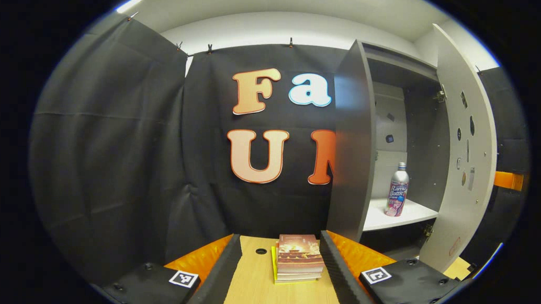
Would you say the spot at pixel [190, 106] lies more than 58 centimetres from where the camera is? Yes or no?
=> Yes
i need the depth for the spot at pixel [195, 112]
Give it in cm.
=> Close to 87.4 centimetres.
depth of the spot at pixel [196, 136]
Give it in cm.
=> I'd say 87.5 centimetres.
